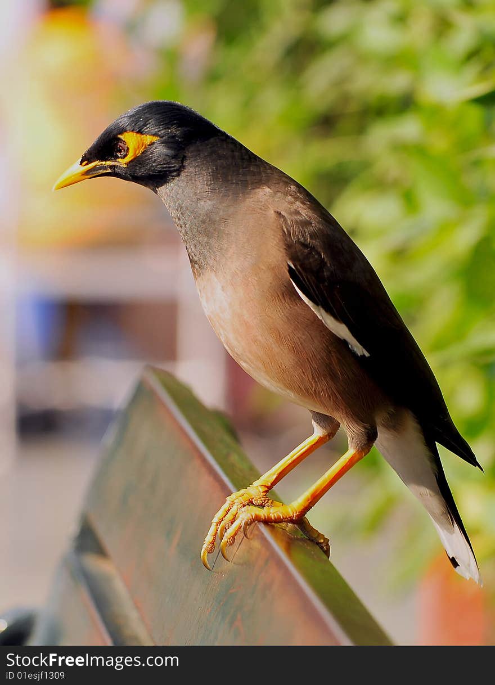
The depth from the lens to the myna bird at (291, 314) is 53.1 cm.
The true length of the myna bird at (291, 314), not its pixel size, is 22.0 cm.
